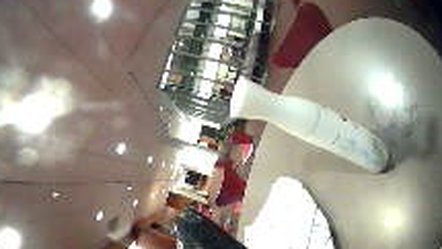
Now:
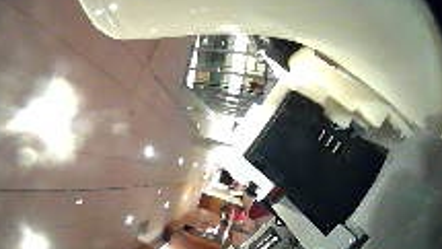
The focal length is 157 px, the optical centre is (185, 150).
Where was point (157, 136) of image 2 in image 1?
[131, 135]
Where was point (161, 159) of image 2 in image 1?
[133, 157]
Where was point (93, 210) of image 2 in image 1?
[68, 205]
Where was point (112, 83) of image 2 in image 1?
[92, 79]
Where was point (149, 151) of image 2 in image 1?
[122, 148]
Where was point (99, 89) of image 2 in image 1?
[81, 84]
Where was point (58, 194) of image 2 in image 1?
[34, 187]
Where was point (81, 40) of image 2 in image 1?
[69, 34]
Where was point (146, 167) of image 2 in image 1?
[119, 164]
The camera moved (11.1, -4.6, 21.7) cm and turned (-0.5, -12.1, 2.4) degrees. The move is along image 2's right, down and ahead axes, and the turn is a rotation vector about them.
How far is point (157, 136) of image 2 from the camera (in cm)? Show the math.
Match in image 1: (131, 135)
Lens distortion: small
Without the rotation = (131, 135) rotated by (0.5, 12.1, -2.4) degrees = (165, 136)
Shift in x = 165 - 157 = 8 px, too small to triangulate
Estimated depth: about 365.9 cm
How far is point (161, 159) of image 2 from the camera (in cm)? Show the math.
Match in image 1: (133, 157)
Lens distortion: small
Without the rotation = (133, 157) rotated by (0.5, 12.1, -2.4) degrees = (168, 157)
Shift in x = 168 - 161 = 7 px, too small to triangulate
Estimated depth: about 398.6 cm
